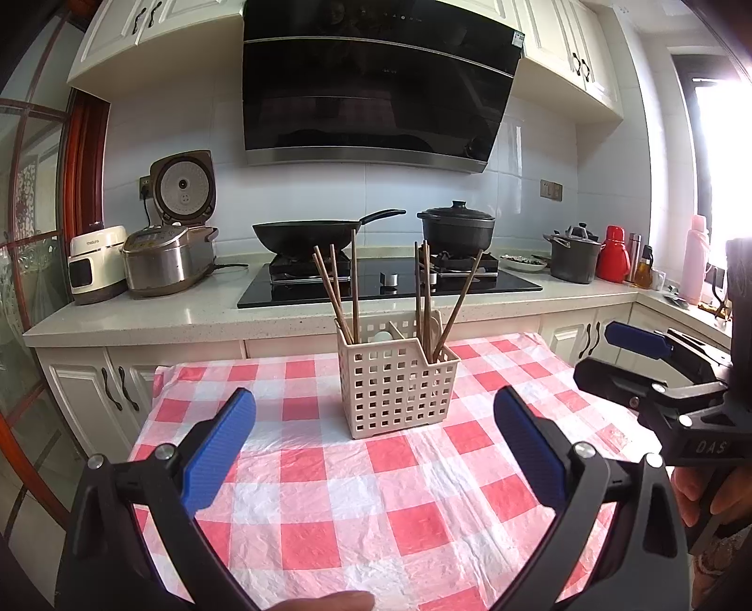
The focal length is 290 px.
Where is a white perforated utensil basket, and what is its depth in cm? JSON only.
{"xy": [393, 389], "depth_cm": 34.9}
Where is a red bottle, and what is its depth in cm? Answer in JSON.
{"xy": [612, 268], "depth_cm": 91.7}
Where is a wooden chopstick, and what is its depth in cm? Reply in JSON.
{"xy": [440, 344], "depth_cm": 39.8}
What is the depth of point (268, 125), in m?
0.751
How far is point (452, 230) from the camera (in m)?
0.794
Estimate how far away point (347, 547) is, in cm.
21.3
